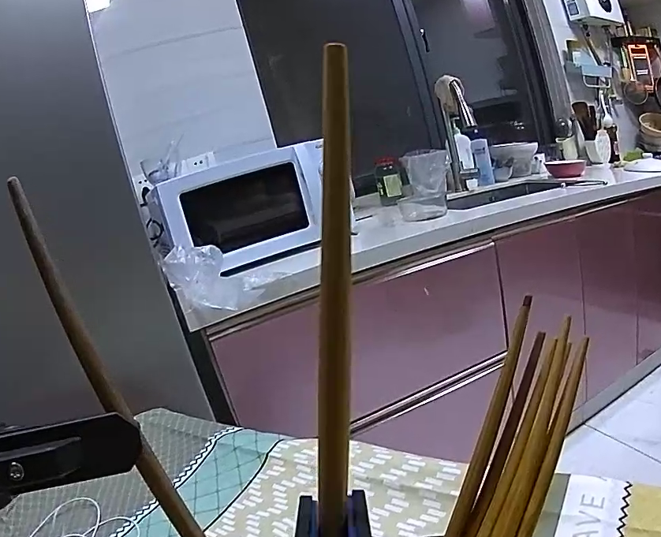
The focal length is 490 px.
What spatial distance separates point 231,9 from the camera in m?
1.396

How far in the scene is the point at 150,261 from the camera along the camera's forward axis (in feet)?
2.489

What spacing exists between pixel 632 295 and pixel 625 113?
127.0 centimetres

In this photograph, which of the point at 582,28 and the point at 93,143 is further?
the point at 582,28

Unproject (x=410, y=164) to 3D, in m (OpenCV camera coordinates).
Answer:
(0.268, -0.364, 1.625)

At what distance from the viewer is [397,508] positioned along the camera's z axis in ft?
1.192

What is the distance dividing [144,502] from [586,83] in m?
2.405

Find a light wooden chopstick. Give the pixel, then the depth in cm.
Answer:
(331, 288), 9.5 cm

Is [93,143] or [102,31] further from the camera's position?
[102,31]

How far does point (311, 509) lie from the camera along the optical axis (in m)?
0.104

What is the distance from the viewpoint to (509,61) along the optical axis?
207.0 cm

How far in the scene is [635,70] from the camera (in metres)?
2.086

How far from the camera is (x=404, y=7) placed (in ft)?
5.787

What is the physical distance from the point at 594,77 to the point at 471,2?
2.230 feet

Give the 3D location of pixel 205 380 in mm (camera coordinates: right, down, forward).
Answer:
(-244, 211, 902)

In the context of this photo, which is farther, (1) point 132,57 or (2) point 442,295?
(1) point 132,57

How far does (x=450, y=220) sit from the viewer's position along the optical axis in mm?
1171

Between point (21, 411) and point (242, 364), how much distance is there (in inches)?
17.12
